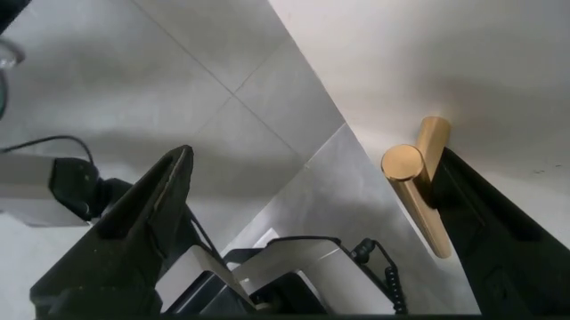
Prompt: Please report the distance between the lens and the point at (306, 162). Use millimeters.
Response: about 963 mm

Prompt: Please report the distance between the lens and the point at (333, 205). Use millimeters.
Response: about 904 mm

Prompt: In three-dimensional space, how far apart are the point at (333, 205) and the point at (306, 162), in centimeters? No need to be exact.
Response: about 17 cm

